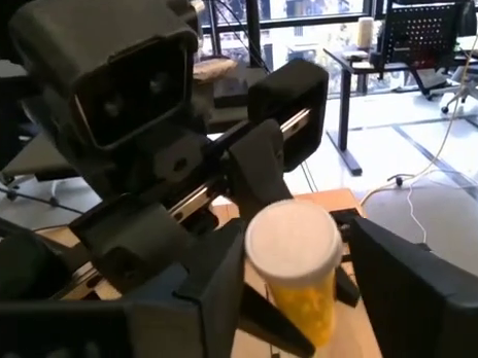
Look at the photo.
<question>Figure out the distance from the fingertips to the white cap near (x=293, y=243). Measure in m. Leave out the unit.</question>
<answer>0.014</answer>
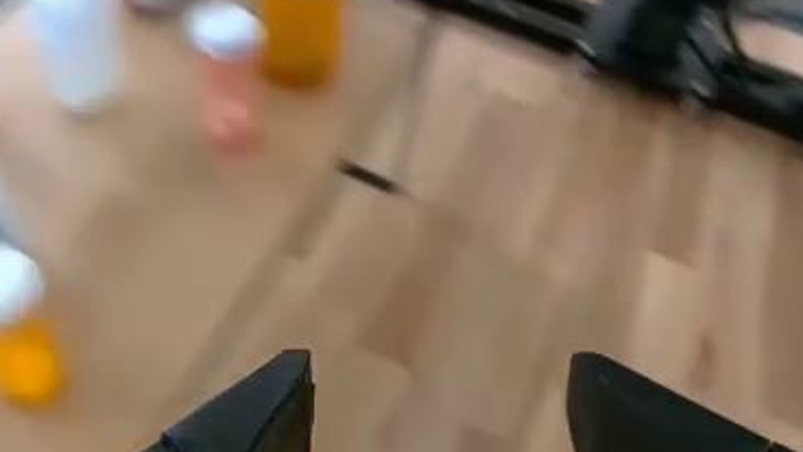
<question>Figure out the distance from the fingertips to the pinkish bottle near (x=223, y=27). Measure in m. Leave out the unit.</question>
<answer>0.229</answer>
